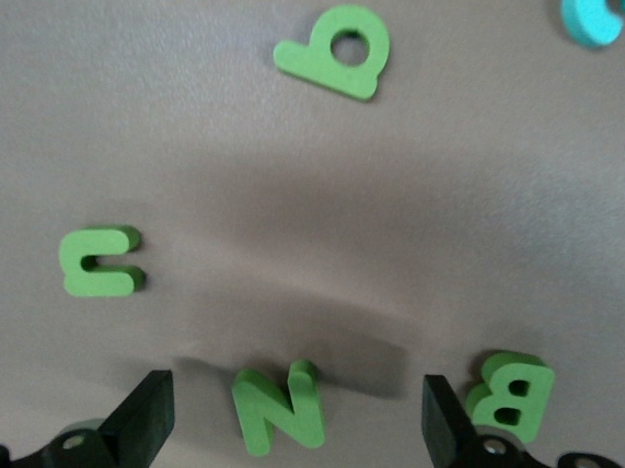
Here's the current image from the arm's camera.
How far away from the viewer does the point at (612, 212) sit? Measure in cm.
14.1 cm.
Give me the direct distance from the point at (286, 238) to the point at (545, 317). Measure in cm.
9.7 cm.
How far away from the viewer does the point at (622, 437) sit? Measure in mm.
160 mm.
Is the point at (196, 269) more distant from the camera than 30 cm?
No.
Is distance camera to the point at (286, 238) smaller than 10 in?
Yes.
